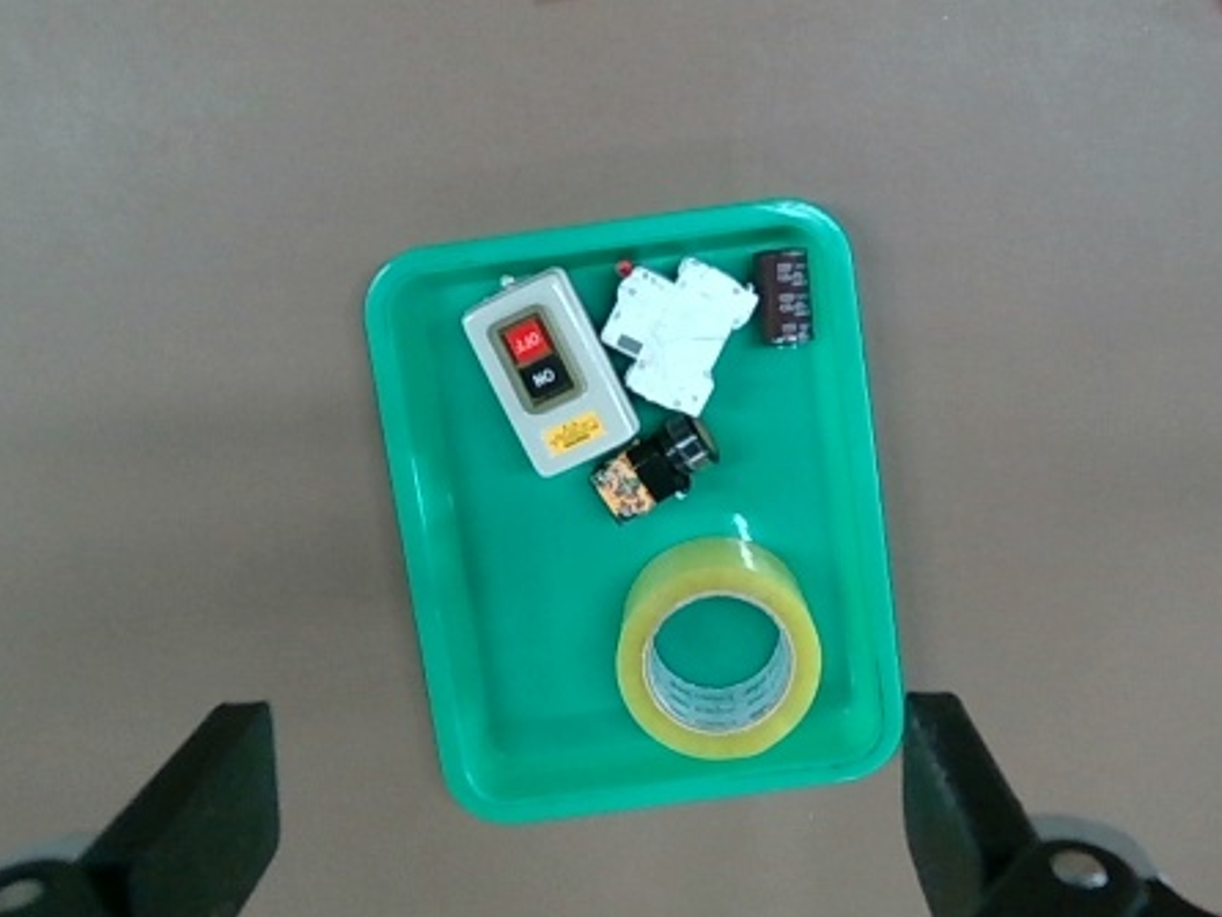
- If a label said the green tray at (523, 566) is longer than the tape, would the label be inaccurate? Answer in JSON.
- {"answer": "no"}
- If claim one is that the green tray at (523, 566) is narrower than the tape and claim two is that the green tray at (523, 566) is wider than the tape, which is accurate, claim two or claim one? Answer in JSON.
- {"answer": "claim two"}
